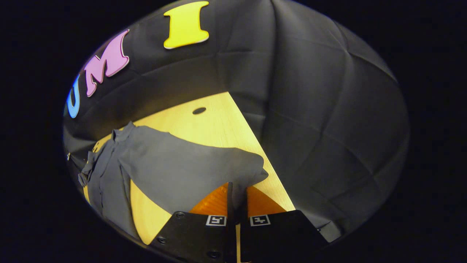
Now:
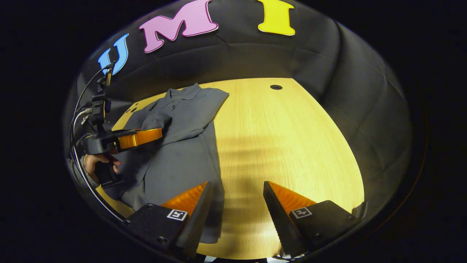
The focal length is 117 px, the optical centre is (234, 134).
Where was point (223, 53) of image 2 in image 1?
[142, 86]
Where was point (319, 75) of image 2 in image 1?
[259, 77]
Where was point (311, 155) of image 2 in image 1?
hidden
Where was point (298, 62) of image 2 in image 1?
[227, 70]
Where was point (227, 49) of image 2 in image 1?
[144, 80]
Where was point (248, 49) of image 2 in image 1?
[163, 74]
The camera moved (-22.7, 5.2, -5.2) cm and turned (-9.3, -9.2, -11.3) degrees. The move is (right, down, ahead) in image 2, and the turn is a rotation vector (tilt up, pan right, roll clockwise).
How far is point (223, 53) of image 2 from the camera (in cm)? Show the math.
In image 1: (142, 86)
Lens distortion: too large to triangulate
Depth by eye ≈ 40.1 cm
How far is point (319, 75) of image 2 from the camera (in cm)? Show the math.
In image 1: (259, 77)
Lens distortion: too large to triangulate
Depth by eye ≈ 42.5 cm
